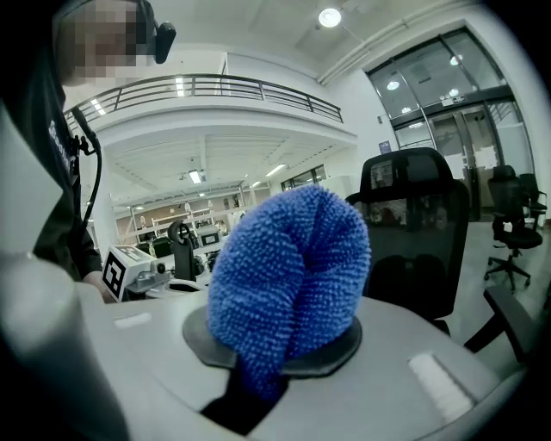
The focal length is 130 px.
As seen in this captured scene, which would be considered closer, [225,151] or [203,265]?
[203,265]

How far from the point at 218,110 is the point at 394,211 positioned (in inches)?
88.46

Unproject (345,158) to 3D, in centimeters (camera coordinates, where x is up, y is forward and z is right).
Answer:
(179.3, 364.3, 221.0)

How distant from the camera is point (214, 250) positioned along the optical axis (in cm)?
166.0

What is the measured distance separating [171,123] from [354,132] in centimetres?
418.5

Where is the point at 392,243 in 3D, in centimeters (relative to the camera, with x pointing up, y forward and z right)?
(-10.1, 37.8, 42.6)

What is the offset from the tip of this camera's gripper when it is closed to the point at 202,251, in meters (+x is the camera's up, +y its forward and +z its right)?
(-0.439, 1.497, -0.981)

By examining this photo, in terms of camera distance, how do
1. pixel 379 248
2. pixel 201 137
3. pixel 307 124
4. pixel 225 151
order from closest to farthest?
1. pixel 379 248
2. pixel 201 137
3. pixel 307 124
4. pixel 225 151

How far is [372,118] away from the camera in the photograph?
100.14 inches

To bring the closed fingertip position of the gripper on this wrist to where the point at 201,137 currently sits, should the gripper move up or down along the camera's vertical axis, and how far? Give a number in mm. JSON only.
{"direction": "up", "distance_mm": 1360}

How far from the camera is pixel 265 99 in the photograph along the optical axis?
2103 millimetres

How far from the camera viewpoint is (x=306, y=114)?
2.141 m

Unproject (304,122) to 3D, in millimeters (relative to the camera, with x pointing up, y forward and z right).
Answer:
(1833, 2225, 566)

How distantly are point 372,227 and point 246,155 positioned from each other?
3.635 metres

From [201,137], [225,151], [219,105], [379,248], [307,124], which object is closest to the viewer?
[379,248]

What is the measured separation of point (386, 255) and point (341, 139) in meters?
3.415

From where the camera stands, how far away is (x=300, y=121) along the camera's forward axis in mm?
2173

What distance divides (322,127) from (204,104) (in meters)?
2.355

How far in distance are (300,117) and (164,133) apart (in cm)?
227.0

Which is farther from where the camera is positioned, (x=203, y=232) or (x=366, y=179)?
(x=203, y=232)

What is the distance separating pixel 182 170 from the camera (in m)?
2.968

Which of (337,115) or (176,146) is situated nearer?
(176,146)

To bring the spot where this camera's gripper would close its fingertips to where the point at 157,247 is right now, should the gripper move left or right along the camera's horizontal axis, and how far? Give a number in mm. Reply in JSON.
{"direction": "left", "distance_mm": 1568}

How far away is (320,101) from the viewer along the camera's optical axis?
2819 millimetres

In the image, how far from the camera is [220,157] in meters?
3.082

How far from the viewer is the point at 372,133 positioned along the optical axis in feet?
8.865

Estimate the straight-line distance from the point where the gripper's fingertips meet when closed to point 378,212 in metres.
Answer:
0.496
